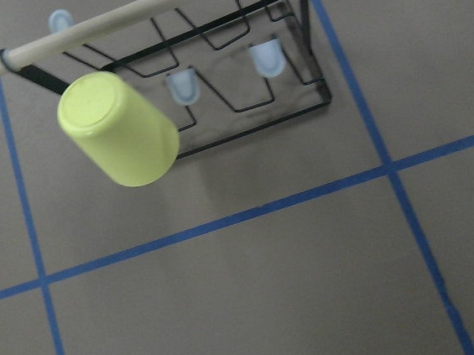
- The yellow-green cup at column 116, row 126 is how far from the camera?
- 28.3 cm
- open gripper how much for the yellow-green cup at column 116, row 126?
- 6.3 cm
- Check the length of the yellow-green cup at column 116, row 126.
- 10.5 cm
